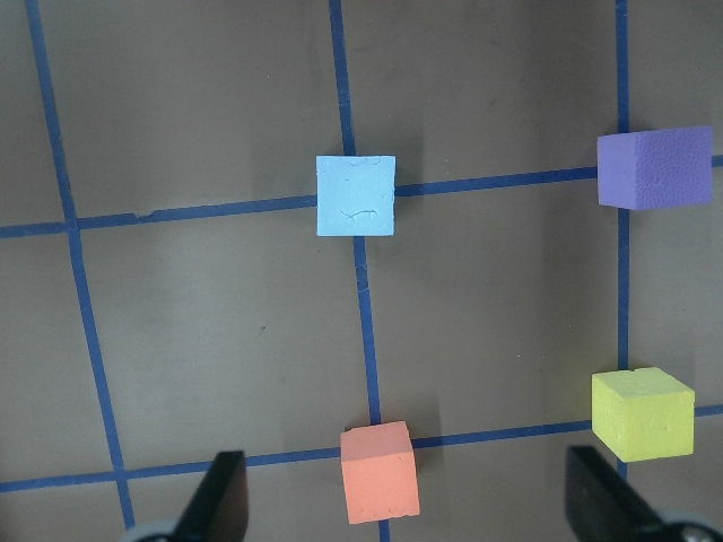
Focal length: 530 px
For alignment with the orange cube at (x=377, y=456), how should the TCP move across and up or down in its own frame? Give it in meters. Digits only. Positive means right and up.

[-0.001, -0.121]

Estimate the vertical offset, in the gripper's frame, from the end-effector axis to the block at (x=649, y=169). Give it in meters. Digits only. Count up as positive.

0.107

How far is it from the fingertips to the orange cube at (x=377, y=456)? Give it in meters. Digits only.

0.280

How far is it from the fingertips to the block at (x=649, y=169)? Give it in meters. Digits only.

0.330

